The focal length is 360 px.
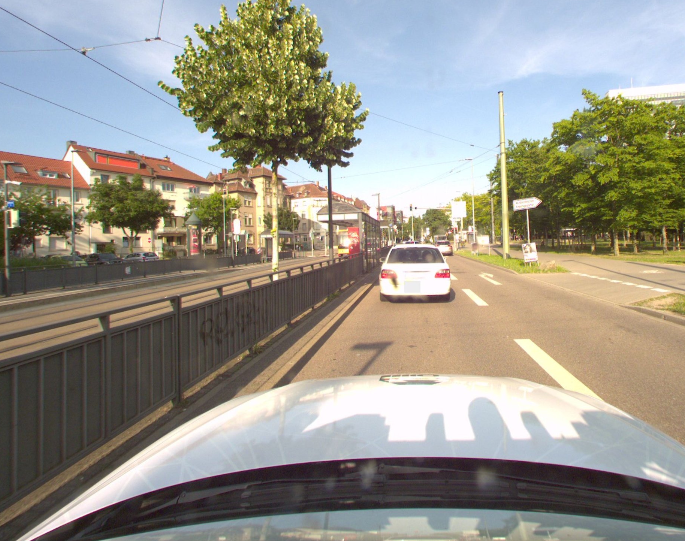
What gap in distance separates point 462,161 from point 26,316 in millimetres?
21640

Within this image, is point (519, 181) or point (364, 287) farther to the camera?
point (519, 181)

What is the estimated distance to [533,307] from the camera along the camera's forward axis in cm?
772

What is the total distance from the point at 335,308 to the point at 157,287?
12060 mm

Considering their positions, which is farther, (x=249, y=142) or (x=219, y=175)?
(x=219, y=175)

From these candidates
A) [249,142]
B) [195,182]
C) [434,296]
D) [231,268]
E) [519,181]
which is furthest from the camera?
[195,182]

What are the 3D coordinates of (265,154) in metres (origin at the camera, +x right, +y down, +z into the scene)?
(-1.33, -2.06, 6.69)

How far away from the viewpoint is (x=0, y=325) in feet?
34.0

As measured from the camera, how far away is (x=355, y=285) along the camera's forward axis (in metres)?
12.0

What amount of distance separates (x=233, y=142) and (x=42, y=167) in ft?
198

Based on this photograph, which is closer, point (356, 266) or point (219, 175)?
point (356, 266)

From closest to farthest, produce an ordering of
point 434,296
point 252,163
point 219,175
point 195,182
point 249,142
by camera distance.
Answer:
1. point 249,142
2. point 252,163
3. point 434,296
4. point 195,182
5. point 219,175

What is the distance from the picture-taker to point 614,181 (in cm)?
1737

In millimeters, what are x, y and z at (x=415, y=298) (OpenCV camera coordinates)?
(2033, 740, 9812)

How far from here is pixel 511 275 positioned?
49.4ft

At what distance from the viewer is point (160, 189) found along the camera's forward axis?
205 feet

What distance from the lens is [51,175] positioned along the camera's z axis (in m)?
52.7

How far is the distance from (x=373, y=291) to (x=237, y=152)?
5.90 meters

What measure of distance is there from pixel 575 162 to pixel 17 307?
24219 mm

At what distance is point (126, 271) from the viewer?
19.8m

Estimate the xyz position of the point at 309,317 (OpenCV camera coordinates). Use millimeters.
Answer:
(-544, 856, 7065)

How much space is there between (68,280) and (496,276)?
1754cm

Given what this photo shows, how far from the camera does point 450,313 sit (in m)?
7.71
